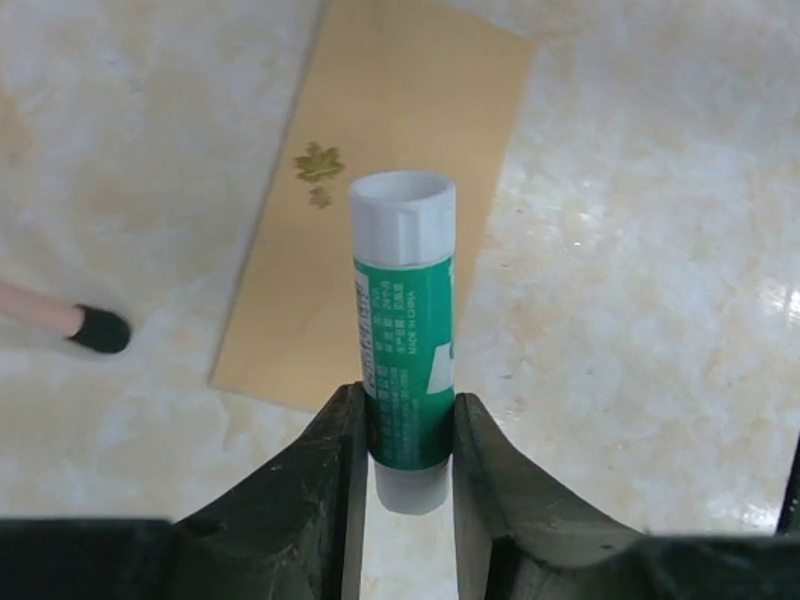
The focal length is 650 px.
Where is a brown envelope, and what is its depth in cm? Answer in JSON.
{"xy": [412, 91], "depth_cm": 33.7}
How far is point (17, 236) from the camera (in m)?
0.301
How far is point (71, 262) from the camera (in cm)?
30.5
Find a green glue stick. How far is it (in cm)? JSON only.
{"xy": [399, 200], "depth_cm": 11.3}
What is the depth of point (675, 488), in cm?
35.6
